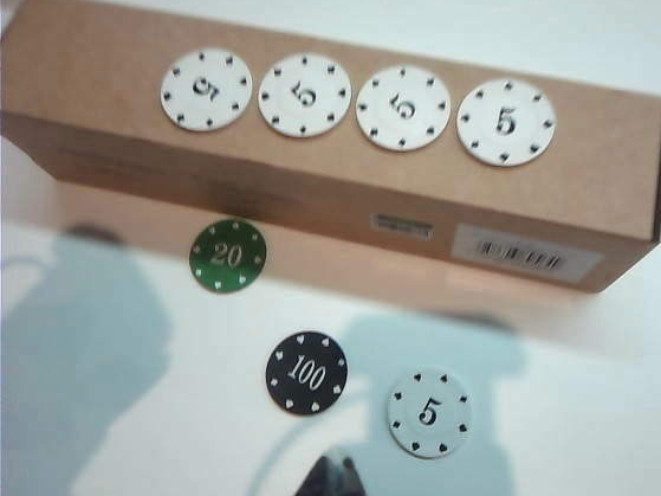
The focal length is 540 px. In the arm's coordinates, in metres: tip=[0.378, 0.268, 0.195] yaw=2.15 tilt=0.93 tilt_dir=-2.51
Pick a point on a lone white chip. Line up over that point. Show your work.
Lone white chip: pixel (431, 412)
Spot straight below the gripper: (389, 462)
Offset right in the picture ≈ 0.019 m
Offset up in the picture ≈ 0.021 m
Picture right, in the arm's axes = (cos(yaw), sin(yaw)) = (cos(2.15), sin(2.15)) = (-0.547, 0.837)
Picture up, in the arm's axes = (-sin(yaw), cos(yaw)) = (-0.837, -0.547)
Move = offset right × picture right + offset up × picture up = 0.019 × (-0.547, 0.837) + 0.021 × (-0.837, -0.547) = (-0.028, 0.004) m
Goal = tip + move = (0.378, 0.268) + (-0.028, 0.004) = (0.350, 0.272) m
Length of the move = √((-0.028)² + 0.004²) = 0.028 m
Lined up already (within 0.02 m)? 0.028 ≥ 0.02, so no
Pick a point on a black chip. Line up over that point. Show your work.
Black chip: pixel (306, 371)
Spot straight below the gripper: (389, 462)
Offset right in the picture ≈ -0.039 m
Offset up in the picture ≈ 0.039 m
Picture right, in the arm's axes = (cos(yaw), sin(yaw)) = (cos(2.15), sin(2.15)) = (-0.547, 0.837)
Picture up, in the arm's axes = (-sin(yaw), cos(yaw)) = (-0.837, -0.547)
Move = offset right × picture right + offset up × picture up = -0.039 × (-0.547, 0.837) + 0.039 × (-0.837, -0.547) = (-0.011, -0.054) m
Goal = tip + move = (0.378, 0.268) + (-0.011, -0.054) = (0.367, 0.214) m
Length of the move = √((-0.011)² + (-0.054)²) = 0.055 m
Lined up already (within 0.02 m)? 0.055 ≥ 0.02, so no
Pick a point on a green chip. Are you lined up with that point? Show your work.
Green chip: pixel (227, 255)
Spot straight below the gripper: (389, 462)
Offset right in the picture ≈ -0.084 m
Offset up in the picture ≈ 0.096 m
Picture right, in the arm's axes = (cos(yaw), sin(yaw)) = (cos(2.15), sin(2.15)) = (-0.547, 0.837)
Picture up, in the arm's axes = (-sin(yaw), cos(yaw)) = (-0.837, -0.547)
Move = offset right × picture right + offset up × picture up = -0.084 × (-0.547, 0.837) + 0.096 × (-0.837, -0.547) = (-0.034, -0.123) m
Goal = tip + move = (0.378, 0.268) + (-0.034, -0.123) = (0.344, 0.145) m
Length of the move = √((-0.034)² + (-0.123)²) = 0.128 m
Lined up (within 0.02 m)? 0.128 ≥ 0.02, so no
